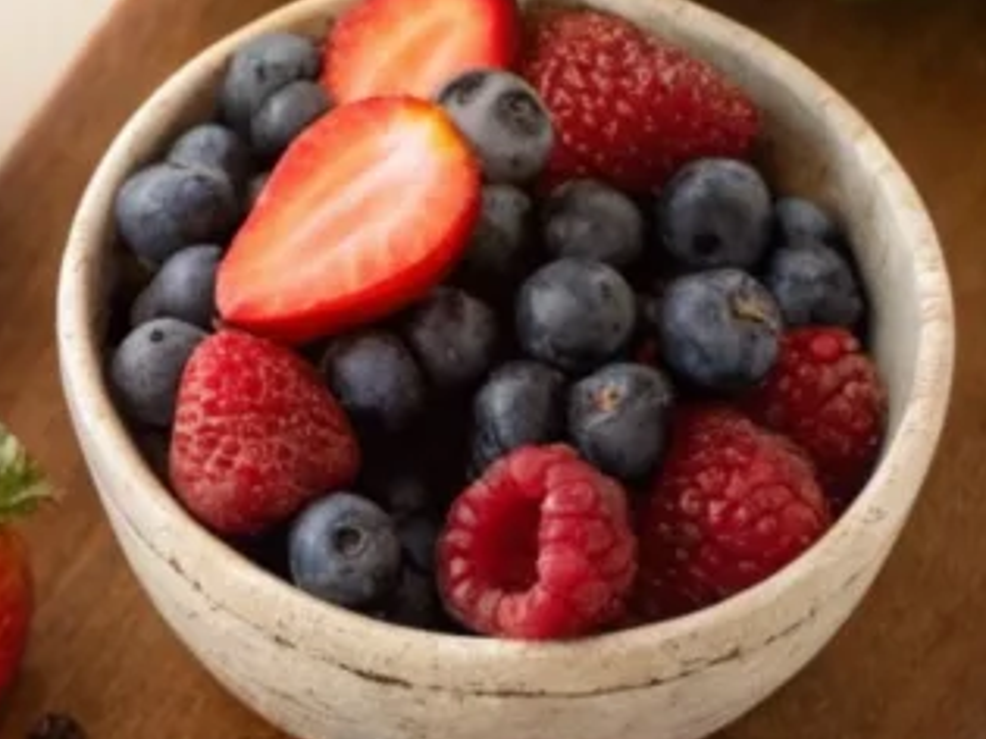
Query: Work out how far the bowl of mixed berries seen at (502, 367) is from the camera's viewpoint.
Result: 32.4 inches
